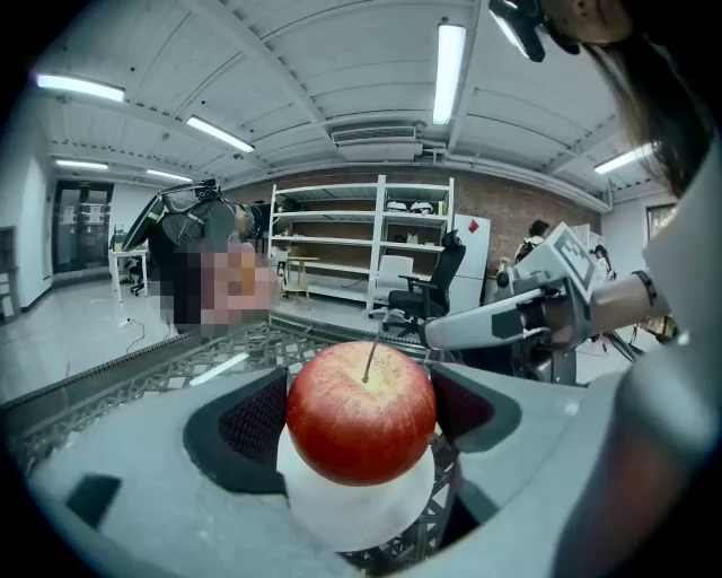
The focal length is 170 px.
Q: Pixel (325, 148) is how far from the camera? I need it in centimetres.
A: Around 291.6 centimetres.
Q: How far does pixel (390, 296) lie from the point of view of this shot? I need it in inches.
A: Around 70.6 inches.
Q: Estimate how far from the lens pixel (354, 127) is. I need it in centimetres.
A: Around 213.1 centimetres.
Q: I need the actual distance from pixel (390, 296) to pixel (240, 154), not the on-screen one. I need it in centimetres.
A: Around 369.3 centimetres.
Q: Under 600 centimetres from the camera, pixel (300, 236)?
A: Yes.
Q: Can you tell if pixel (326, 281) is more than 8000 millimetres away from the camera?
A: No.
